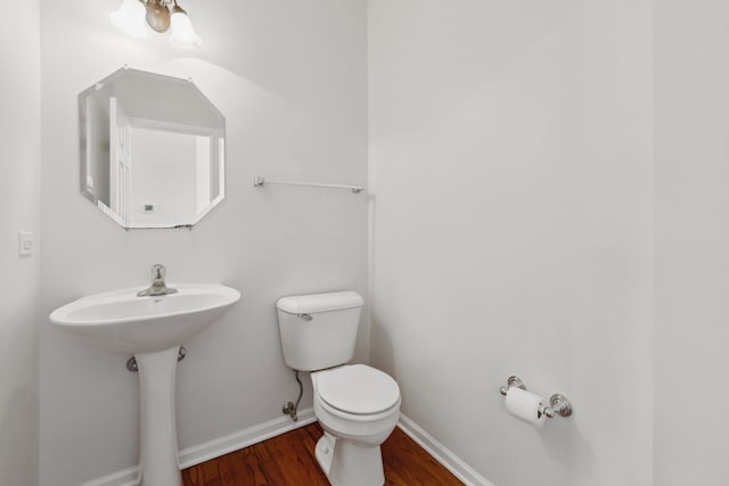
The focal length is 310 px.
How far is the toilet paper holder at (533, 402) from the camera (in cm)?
100.8
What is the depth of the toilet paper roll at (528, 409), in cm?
102.9
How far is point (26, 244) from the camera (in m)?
1.05
